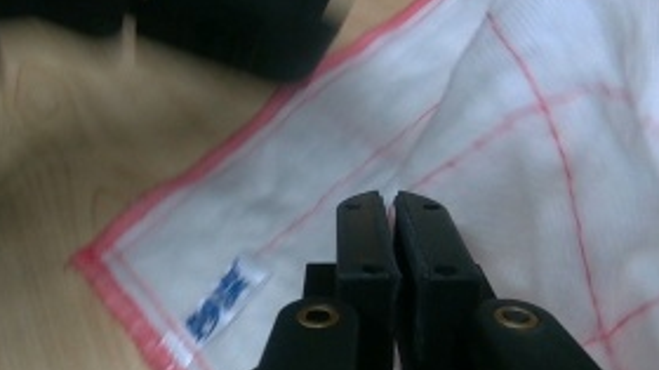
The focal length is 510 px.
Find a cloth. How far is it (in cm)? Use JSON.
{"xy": [500, 107], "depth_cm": 16.3}
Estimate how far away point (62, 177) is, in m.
0.19
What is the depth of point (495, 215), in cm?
13.8
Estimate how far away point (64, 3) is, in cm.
8.8
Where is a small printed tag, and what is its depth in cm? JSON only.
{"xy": [243, 279], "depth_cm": 15.5}
